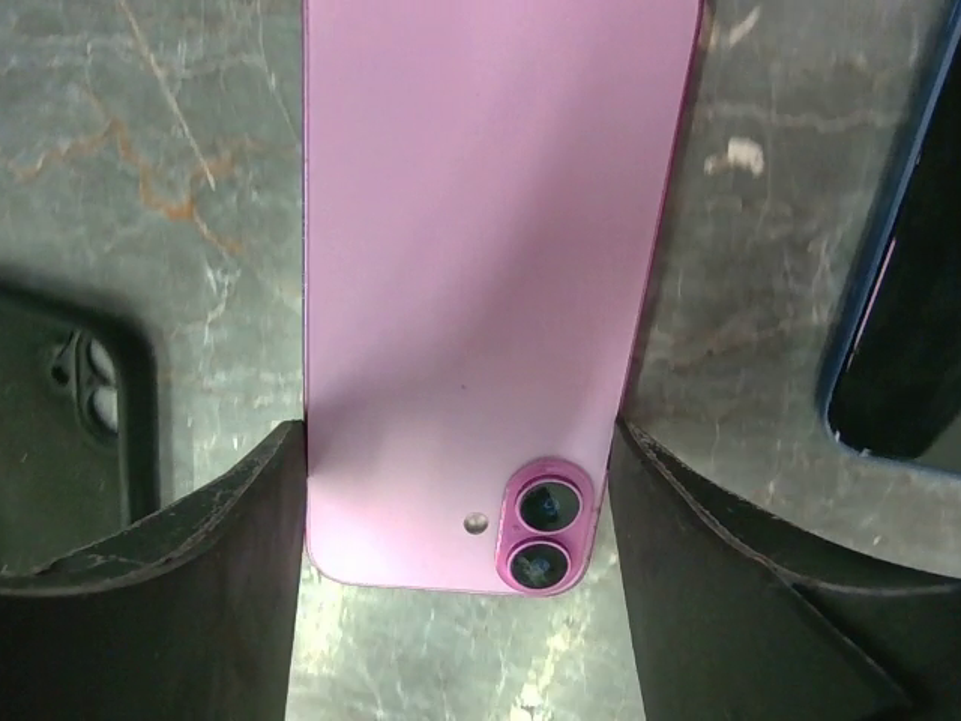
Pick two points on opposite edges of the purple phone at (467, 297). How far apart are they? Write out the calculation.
Actual span ≈ 6.9 cm
Opposite edges: (307, 297), (641, 297)
Span in pixels = 641 − 307 = 334 px
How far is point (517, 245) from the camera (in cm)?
13.0
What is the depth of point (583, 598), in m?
0.18
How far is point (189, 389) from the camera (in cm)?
18.7
